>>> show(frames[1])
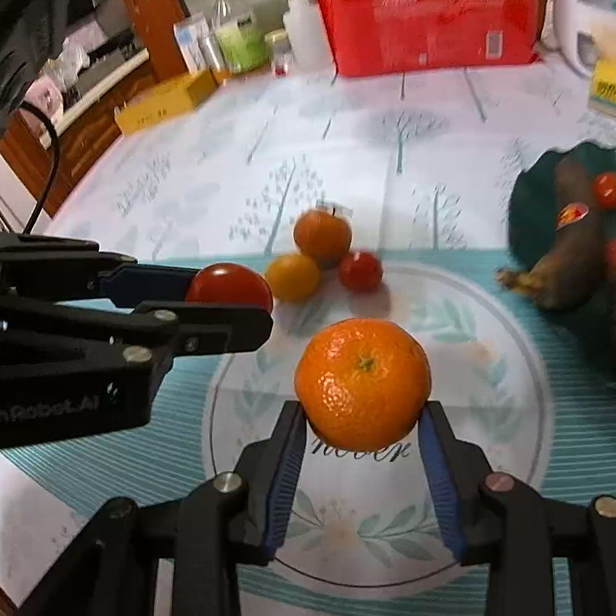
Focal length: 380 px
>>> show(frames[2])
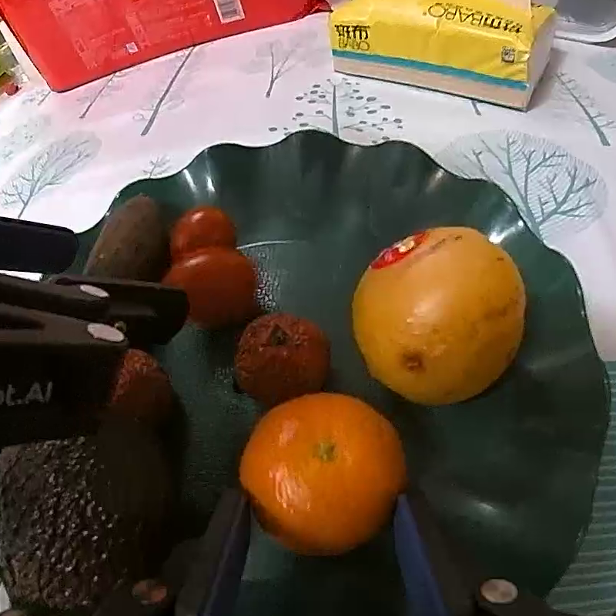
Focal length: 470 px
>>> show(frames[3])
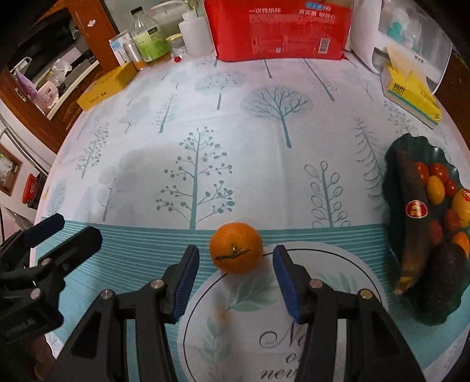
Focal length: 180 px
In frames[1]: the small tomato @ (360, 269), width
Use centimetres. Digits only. 2.8
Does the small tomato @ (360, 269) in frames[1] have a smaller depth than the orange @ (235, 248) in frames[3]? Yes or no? No
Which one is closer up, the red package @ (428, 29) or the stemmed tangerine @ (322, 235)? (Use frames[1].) stemmed tangerine
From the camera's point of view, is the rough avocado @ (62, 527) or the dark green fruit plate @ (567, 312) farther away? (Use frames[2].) dark green fruit plate
